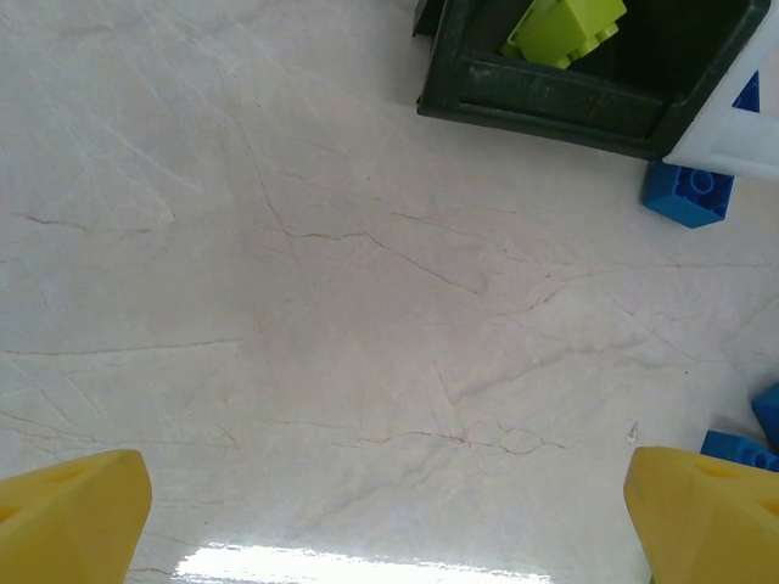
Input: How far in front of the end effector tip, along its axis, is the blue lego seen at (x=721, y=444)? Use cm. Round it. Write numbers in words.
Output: Eleven centimetres.
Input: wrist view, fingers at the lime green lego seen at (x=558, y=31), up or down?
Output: Up.
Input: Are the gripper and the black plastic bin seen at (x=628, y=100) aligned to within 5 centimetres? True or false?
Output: False.
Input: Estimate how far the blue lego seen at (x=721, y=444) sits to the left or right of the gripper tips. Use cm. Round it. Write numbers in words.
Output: Seventeen centimetres right.
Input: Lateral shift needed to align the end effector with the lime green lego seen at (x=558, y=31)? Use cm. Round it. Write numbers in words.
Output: Eight centimetres right.
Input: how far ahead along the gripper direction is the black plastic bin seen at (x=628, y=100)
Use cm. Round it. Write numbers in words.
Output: Fifteen centimetres.
